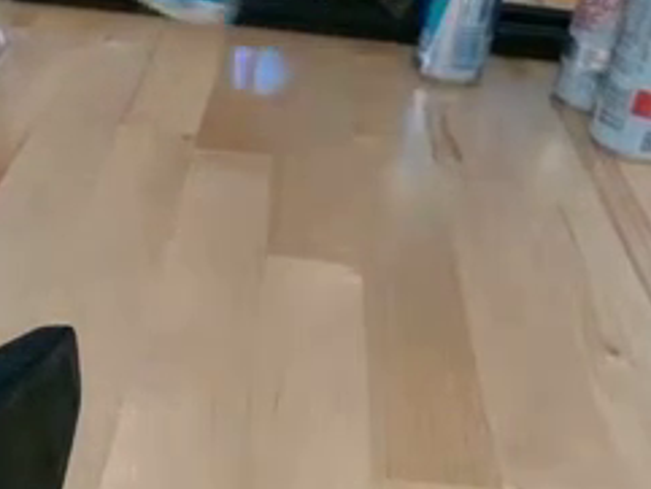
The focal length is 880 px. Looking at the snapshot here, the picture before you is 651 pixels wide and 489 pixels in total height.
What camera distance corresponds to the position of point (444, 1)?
2.008 feet

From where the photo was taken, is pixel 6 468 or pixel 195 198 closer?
pixel 6 468

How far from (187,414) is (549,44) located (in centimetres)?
49.6

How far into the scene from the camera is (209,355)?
36.2 centimetres

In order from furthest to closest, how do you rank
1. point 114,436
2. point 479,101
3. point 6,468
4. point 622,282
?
1. point 479,101
2. point 622,282
3. point 114,436
4. point 6,468

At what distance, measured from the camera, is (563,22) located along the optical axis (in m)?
0.737

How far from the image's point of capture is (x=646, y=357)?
1.317 feet

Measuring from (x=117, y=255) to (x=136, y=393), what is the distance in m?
0.093

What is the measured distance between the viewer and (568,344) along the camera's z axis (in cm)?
40.3

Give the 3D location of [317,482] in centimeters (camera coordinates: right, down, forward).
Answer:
(-0.3, 8.5, 31.6)

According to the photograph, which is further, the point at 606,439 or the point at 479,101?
the point at 479,101

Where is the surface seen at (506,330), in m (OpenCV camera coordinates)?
(0.081, 0.039, 0.404)

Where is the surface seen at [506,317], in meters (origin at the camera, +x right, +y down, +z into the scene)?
(0.083, 0.034, 0.412)

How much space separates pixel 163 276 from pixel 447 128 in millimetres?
250

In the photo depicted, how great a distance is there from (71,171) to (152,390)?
0.574ft

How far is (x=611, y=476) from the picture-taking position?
0.338 metres

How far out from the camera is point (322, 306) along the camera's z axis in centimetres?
40.0

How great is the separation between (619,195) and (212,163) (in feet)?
0.797

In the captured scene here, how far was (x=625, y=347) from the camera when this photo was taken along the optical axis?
40.7cm

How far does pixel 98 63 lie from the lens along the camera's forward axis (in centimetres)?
58.6

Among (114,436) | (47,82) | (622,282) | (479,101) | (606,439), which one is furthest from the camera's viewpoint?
(479,101)

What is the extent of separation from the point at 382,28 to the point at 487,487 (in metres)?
0.443

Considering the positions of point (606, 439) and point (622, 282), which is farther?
point (622, 282)
